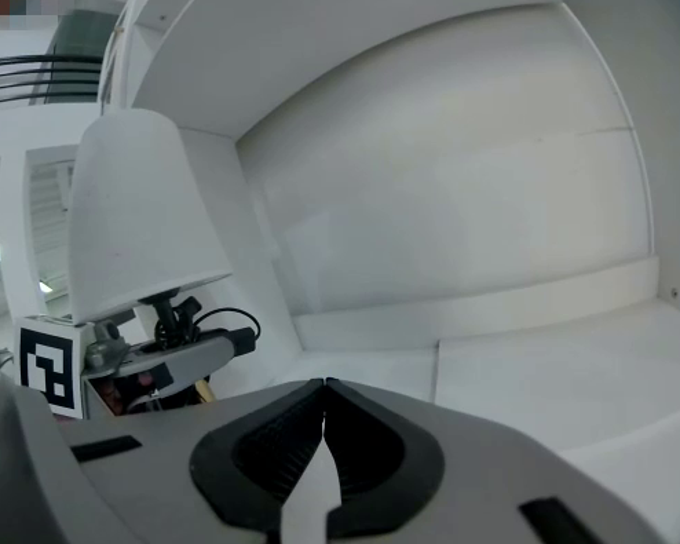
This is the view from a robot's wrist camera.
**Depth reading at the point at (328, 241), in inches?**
14.7 in.

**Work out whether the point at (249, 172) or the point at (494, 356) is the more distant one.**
The point at (249, 172).

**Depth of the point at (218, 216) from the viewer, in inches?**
12.5 in.

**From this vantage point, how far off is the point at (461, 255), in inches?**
11.2 in.

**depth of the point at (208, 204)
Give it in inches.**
11.9 in.

